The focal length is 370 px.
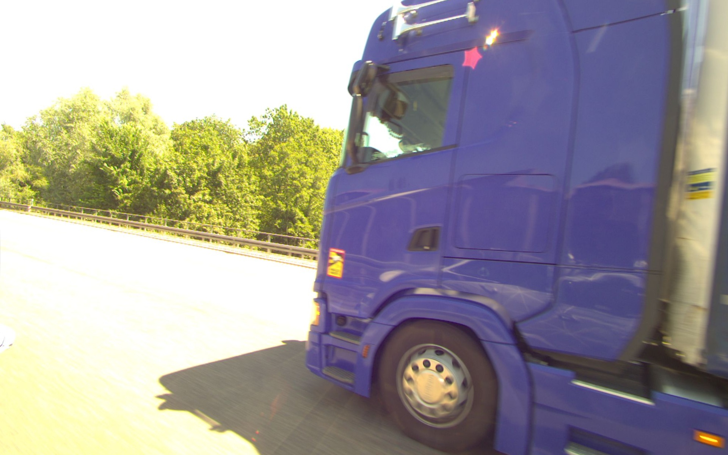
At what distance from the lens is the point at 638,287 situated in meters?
2.21

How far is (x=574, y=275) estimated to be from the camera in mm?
2380

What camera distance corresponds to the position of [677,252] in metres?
2.14

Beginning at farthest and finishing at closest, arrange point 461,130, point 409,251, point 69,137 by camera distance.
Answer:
point 69,137 > point 409,251 > point 461,130

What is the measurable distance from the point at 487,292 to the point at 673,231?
112 cm

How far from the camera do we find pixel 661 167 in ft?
7.23

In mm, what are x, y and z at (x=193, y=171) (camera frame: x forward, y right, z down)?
(29593, -13586, -4993)

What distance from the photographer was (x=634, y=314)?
220cm

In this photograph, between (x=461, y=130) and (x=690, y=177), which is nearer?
(x=690, y=177)

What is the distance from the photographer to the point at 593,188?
7.74ft

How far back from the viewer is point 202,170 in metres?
30.3

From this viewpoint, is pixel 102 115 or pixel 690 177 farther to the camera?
pixel 102 115

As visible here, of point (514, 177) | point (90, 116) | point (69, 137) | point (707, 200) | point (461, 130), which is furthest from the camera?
point (90, 116)

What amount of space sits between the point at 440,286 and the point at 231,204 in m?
31.5

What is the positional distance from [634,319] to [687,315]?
0.25 metres

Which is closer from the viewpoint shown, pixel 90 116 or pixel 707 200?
pixel 707 200

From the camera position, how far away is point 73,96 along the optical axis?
128ft

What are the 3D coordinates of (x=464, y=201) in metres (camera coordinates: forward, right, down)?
(2.80, 0.74, -0.26)

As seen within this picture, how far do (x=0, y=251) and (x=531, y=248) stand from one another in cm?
1368

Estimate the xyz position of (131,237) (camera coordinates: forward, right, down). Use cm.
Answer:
(2273, -1421, -1)

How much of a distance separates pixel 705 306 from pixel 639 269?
1.13 feet

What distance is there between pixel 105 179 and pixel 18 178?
1199 inches

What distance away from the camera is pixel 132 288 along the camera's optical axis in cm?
742
